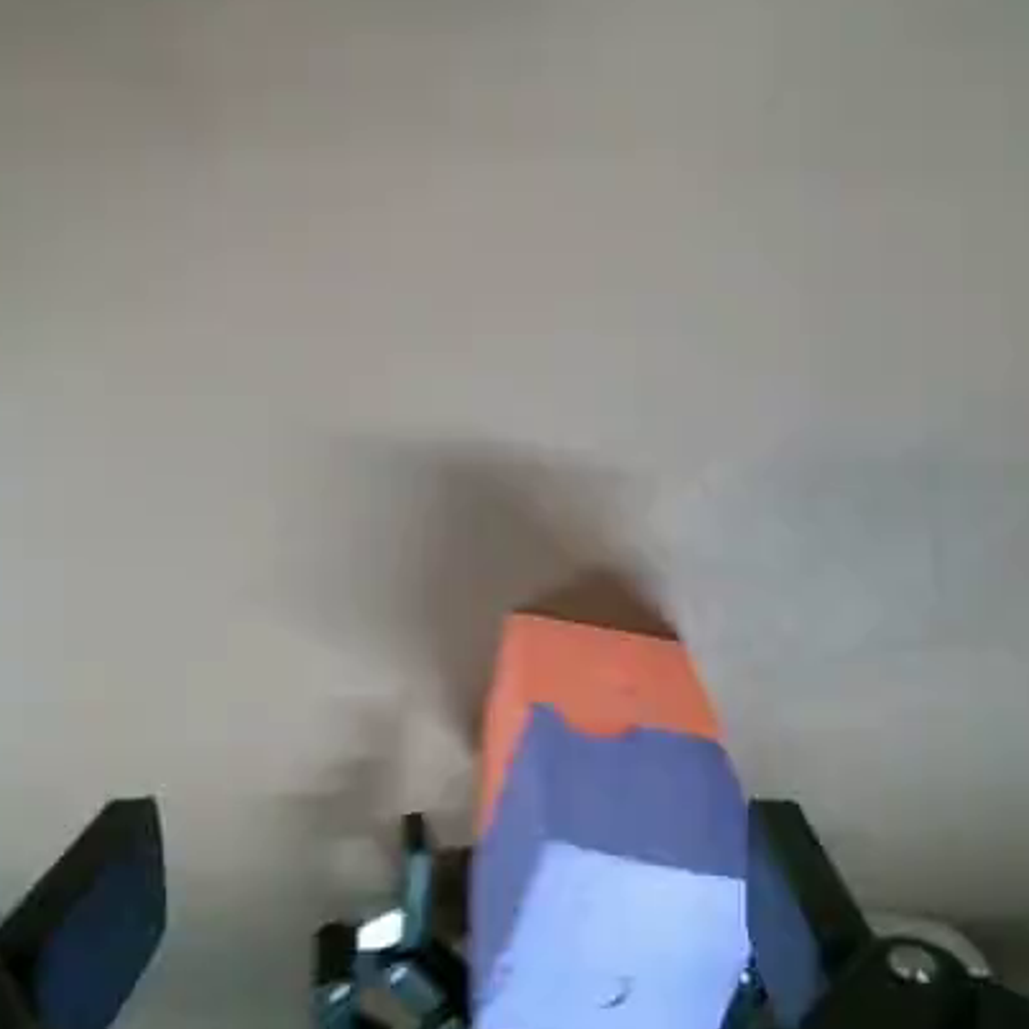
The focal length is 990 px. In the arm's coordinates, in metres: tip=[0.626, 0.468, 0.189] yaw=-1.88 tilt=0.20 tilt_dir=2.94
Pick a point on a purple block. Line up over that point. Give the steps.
Purple block: pixel (616, 902)
Spot straight below the gripper: (479, 456)
Gap right in the picture: about 0.034 m
Gap up in the picture: about -0.080 m
Picture right, in the arm's axes = (cos(yaw), sin(yaw)) = (cos(-1.88), sin(-1.88)) = (-0.304, -0.953)
Picture up, in the arm's axes = (-sin(yaw), cos(yaw)) = (0.953, -0.304)
Move = gap right * picture right + gap up * picture up = 0.034 * (-0.304, -0.953) + (-0.080) * (0.953, -0.304) = (-0.087, -0.008) m
Goal = tip + move = (0.626, 0.468) + (-0.087, -0.008) = (0.539, 0.460) m
Distance to move = sqrt((-0.087)^2 + (-0.008)^2) = 0.087 m
Lined up before moving (within 0.02 m)? 0.087 >= 0.02, so no
